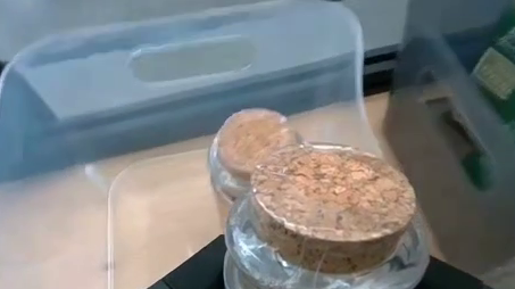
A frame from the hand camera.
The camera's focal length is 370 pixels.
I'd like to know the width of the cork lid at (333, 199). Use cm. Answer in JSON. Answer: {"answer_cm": 2.9}
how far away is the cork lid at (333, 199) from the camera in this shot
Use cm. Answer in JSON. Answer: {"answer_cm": 6.7}
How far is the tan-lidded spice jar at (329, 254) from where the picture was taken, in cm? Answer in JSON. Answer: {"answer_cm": 6.2}
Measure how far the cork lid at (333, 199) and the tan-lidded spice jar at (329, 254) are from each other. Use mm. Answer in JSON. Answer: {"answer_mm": 11}
